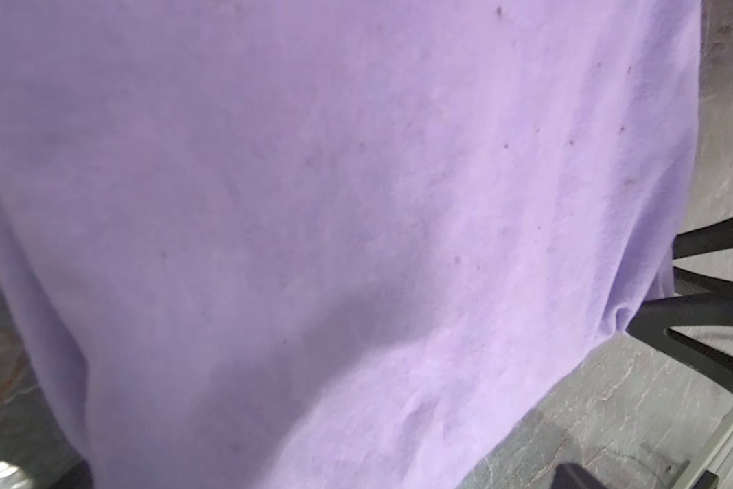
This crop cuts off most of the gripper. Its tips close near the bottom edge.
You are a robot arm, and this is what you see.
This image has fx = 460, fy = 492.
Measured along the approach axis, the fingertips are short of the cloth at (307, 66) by 28 millimetres.
